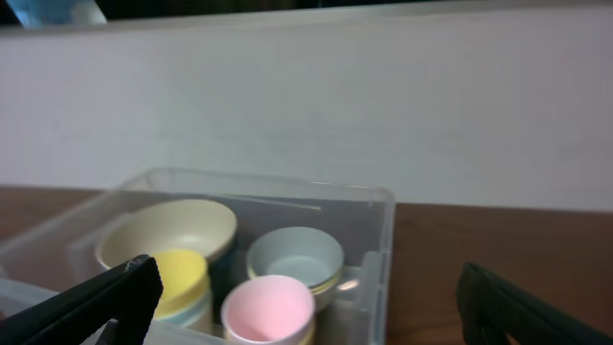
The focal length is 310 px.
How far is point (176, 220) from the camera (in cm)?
45.7
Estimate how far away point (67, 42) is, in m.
0.654
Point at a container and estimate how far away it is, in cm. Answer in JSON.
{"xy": [48, 259], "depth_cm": 34.2}
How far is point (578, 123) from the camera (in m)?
0.513
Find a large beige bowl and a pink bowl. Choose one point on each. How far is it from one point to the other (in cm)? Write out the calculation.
Large beige bowl: pixel (188, 224), depth ≈ 46.2 cm
Pink bowl: pixel (269, 306), depth ≈ 27.4 cm
Offset in the image plane ≈ 14.7 cm
Depth offset = 46.2 - 27.4 = 18.8 cm
Straight-line distance = √(offset in the image plane² + depth offset²) = √(14.7² + 18.8²) = 23.9 cm
